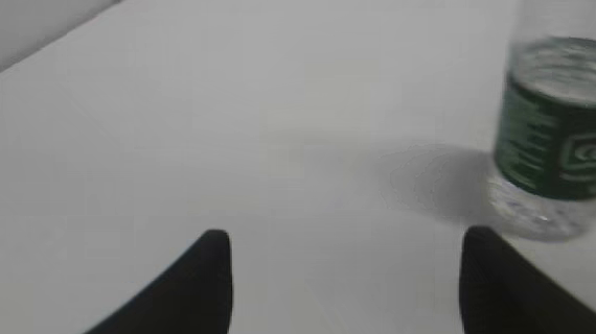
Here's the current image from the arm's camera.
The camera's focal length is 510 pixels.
Compute the displacement from the fingertips to the bottle at pixel x=572, y=105 in the end-effector frame. Answer: right: 9 centimetres, then up: 1 centimetre, then forward: 9 centimetres
